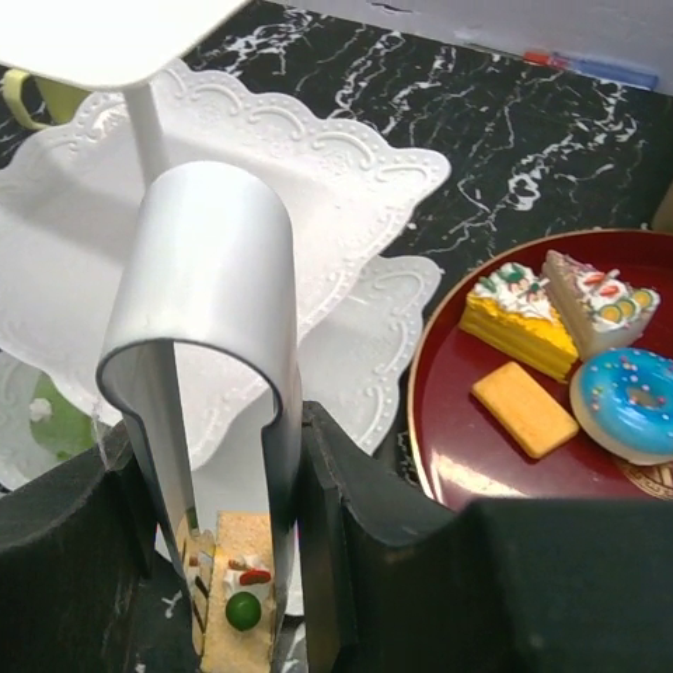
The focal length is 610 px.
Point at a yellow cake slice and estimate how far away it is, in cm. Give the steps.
Position in the image: (509, 316)
Edges: (475, 287), (573, 343)
Size in the image = √((573 − 475)² + (343 − 287)²) = 113 px
True size ≈ 6.4 cm
Depth = focal length × true size ÷ size in the image = 610 × 6.4 ÷ 113 = 34.5 cm
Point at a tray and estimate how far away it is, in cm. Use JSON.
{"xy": [471, 463], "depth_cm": 34.8}
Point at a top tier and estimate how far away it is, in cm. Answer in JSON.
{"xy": [96, 45], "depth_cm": 14.7}
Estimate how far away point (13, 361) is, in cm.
39.0
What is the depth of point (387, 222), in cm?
26.7
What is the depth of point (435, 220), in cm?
46.5
